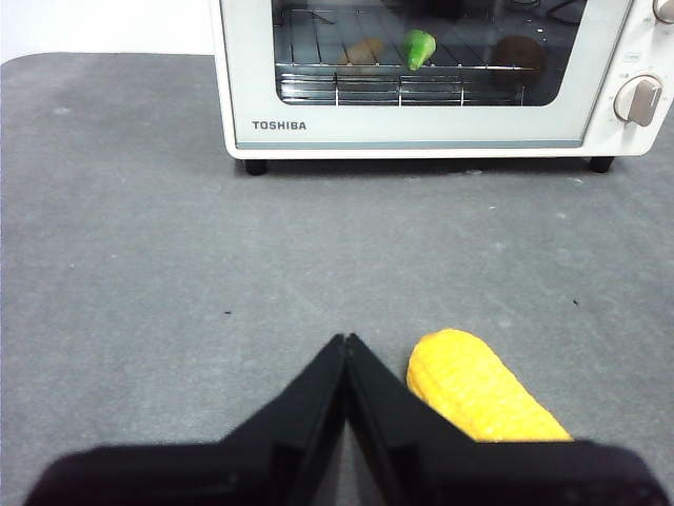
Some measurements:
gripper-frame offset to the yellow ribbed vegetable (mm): right: 47, down: 50 and forward: 70
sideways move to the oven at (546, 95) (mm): right: 161
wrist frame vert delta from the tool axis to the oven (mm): up: 55
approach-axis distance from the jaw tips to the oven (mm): 303
